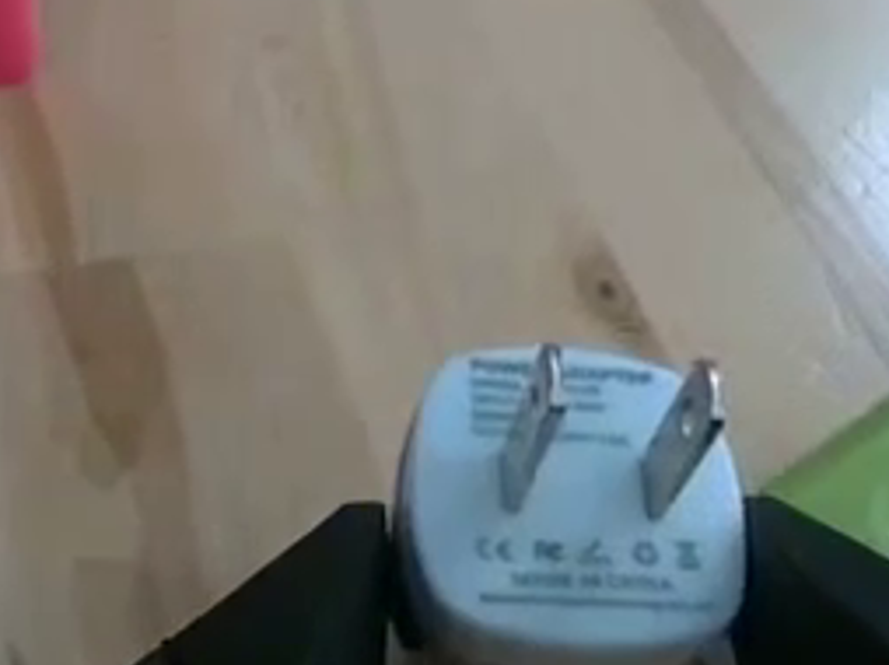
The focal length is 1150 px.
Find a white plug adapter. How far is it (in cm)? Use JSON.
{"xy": [568, 495], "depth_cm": 9.6}
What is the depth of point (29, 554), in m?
0.123
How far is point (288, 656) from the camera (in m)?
0.074
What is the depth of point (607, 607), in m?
0.090
